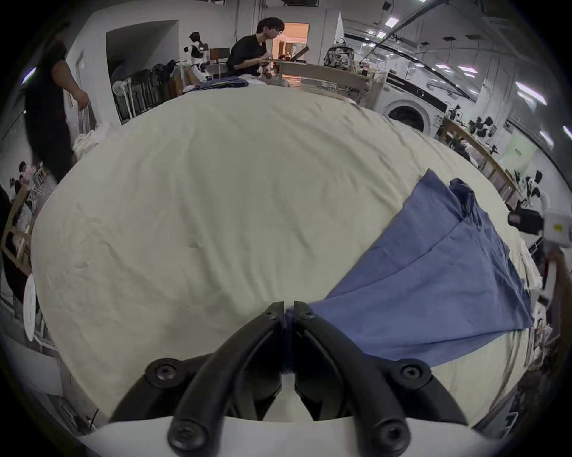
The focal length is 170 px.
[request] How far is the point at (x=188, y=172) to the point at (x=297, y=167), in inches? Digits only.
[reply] 6.2
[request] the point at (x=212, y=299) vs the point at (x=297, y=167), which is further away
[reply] point at (x=297, y=167)
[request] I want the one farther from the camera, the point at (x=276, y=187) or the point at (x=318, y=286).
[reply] point at (x=276, y=187)
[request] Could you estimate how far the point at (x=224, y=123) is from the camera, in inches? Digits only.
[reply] 12.0
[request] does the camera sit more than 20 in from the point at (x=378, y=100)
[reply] Yes
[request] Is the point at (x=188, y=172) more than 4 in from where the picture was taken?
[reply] Yes
